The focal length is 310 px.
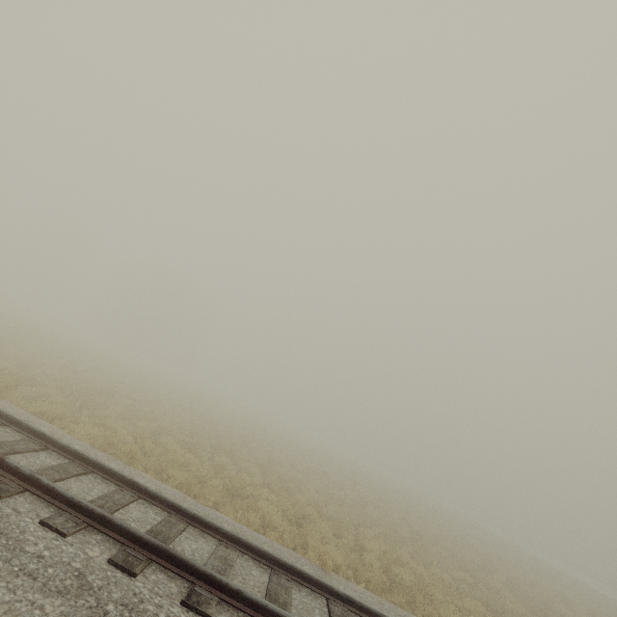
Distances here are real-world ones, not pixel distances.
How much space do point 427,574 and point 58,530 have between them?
1129cm

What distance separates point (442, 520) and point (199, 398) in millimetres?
25735

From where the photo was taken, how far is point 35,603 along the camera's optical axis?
10.5ft

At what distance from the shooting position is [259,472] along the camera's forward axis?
14.0 metres

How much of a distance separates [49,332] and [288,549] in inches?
1294

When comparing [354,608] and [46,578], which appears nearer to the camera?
[46,578]

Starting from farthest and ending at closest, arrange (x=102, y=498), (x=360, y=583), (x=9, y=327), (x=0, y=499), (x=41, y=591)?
(x=9, y=327) → (x=360, y=583) → (x=102, y=498) → (x=0, y=499) → (x=41, y=591)

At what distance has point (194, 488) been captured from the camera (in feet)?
27.7

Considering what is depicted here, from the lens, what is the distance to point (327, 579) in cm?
663

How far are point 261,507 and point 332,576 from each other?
330 centimetres

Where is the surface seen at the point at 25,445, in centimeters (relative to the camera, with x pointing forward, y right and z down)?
(580, -532, 258)

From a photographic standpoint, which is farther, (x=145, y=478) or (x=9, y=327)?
(x=9, y=327)

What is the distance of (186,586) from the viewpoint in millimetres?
4219

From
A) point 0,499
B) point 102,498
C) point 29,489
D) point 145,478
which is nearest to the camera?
point 0,499

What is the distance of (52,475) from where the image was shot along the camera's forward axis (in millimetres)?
5234

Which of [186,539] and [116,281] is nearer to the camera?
[186,539]

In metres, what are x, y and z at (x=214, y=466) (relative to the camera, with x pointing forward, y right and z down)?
(11.47, -3.49, 5.86)

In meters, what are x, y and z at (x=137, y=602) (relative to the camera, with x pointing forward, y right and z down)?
(3.63, -2.01, 3.45)

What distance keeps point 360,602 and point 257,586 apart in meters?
1.95

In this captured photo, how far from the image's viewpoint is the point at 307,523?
394 inches

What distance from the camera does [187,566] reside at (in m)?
4.36
